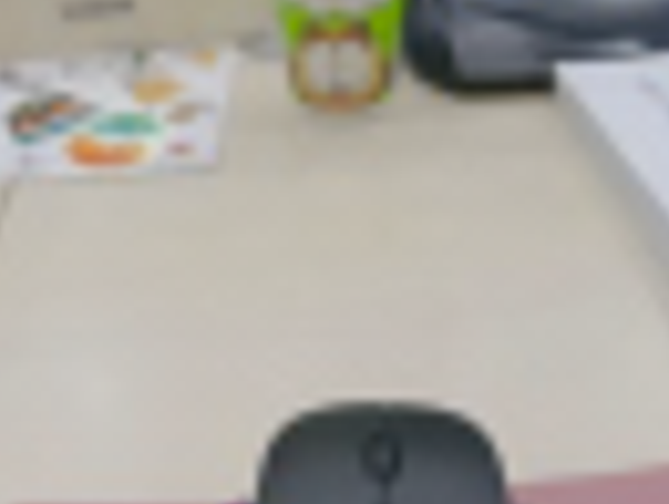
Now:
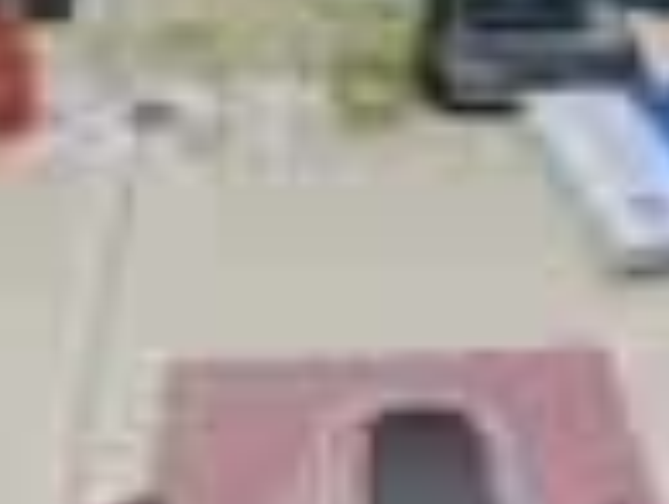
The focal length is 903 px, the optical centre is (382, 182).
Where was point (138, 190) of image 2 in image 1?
[6, 217]
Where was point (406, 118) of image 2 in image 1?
[392, 104]
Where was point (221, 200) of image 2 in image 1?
[118, 233]
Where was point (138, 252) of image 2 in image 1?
out of view
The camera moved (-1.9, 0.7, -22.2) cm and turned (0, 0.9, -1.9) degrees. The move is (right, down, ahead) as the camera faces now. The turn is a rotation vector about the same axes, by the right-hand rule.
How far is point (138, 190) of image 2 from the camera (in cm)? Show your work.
In image 1: (6, 217)
Lens distortion: too large to triangulate
Depth ~ 65.2 cm
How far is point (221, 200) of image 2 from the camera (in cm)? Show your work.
In image 1: (118, 233)
Lens distortion: too large to triangulate
Depth ~ 64.6 cm
